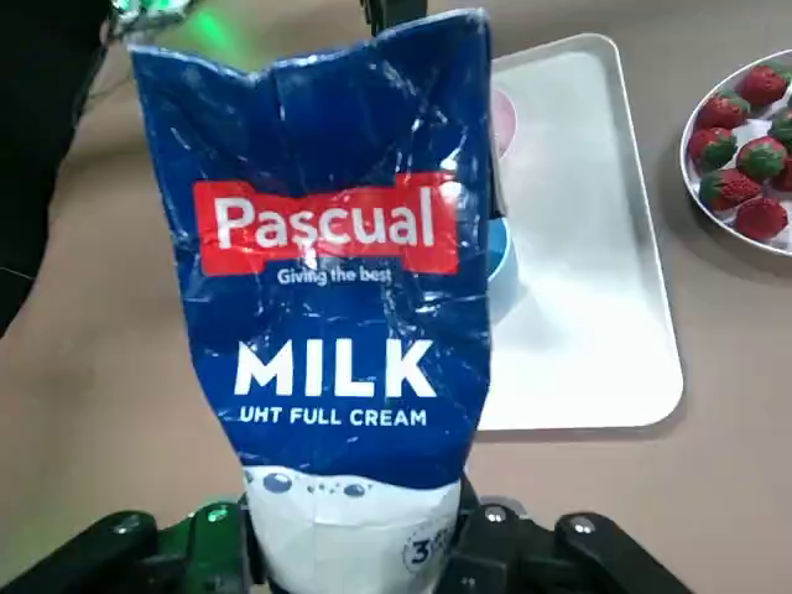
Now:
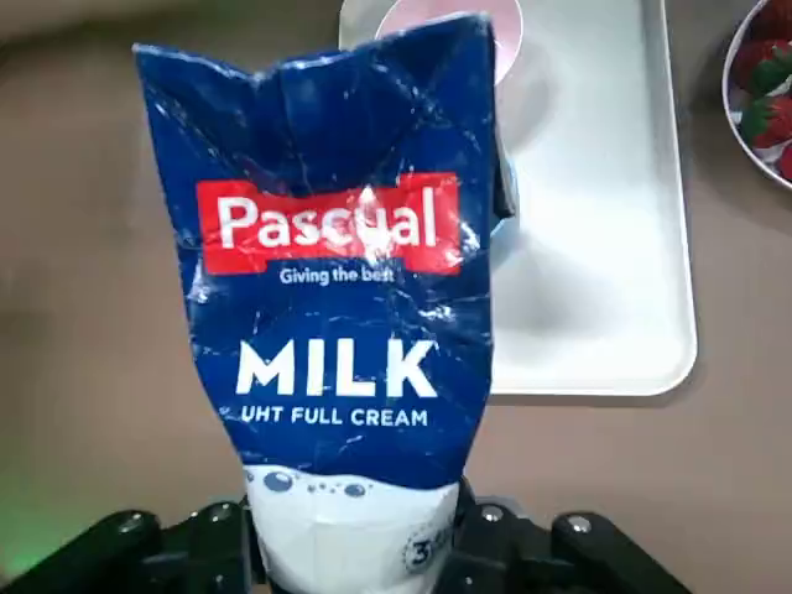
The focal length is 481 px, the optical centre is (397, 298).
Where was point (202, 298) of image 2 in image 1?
moved
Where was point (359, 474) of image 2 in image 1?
moved
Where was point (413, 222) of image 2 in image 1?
moved
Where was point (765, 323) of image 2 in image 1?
[740, 360]
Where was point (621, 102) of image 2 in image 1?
[600, 177]
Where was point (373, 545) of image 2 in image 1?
moved
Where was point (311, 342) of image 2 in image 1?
moved
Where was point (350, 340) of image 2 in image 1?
moved
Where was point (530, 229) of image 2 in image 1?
[524, 282]
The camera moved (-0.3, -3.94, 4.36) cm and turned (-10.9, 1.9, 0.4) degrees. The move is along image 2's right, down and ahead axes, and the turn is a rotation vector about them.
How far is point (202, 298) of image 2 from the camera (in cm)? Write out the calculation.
Same point in image 1: it moved, so can't triangulate
Estimated depth ≈ 10.0 cm
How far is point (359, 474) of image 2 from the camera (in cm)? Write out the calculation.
Same point in image 1: it moved, so can't triangulate
Estimated depth ≈ 9.8 cm
